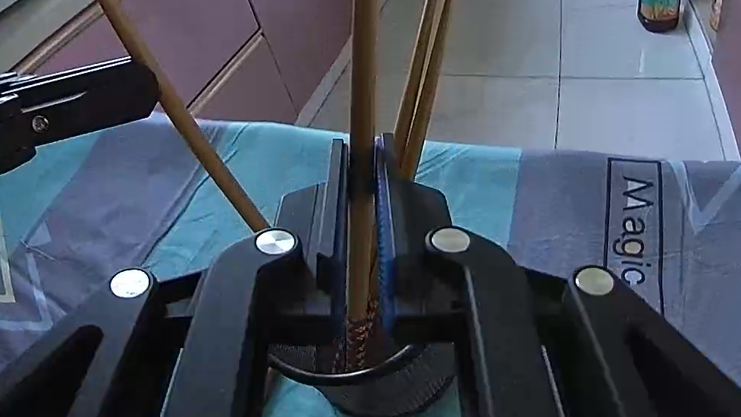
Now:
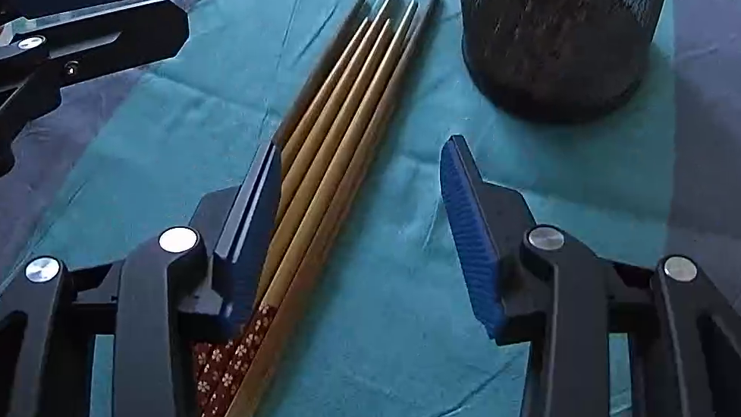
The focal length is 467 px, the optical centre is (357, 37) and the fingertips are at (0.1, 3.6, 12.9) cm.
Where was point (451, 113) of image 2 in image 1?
[301, 408]
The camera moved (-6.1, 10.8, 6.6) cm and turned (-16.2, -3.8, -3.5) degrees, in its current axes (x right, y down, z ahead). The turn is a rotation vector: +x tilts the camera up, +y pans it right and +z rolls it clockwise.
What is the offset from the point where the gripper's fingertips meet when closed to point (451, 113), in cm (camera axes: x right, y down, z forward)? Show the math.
Match in image 1: (301, 408)
Lens distortion: too large to triangulate
Depth by eye ≈ 17.7 cm
Right of the camera = (x - centre x) * depth / focal length = (451 - 357) * 17.7 / 467 = 3.6 cm
Down from the camera = (y - centre y) * depth / focal length = (113 - 37) * 17.7 / 467 = 2.9 cm
From the fingertips = (right, down, depth) - fingertips = (3.6, 2.9, 17.7) - (0.1, 3.6, 12.9) = (3.5, -0.7, 4.8) cm
Between the fingers? no
